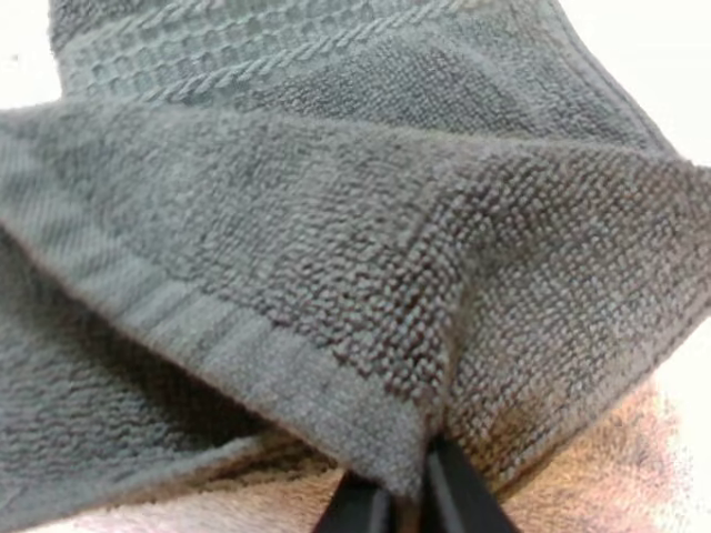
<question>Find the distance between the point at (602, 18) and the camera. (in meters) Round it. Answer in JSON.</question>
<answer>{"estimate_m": 0.20}</answer>
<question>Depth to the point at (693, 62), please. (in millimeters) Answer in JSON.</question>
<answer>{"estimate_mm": 211}</answer>
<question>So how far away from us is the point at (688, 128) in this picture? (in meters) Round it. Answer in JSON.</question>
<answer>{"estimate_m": 0.21}</answer>
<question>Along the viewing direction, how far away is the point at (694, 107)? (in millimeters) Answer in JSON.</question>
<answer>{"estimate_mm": 212}</answer>
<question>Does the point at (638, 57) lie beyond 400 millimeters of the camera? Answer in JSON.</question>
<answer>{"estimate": false}</answer>
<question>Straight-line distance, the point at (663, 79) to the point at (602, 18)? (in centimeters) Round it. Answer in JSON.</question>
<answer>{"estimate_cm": 3}</answer>
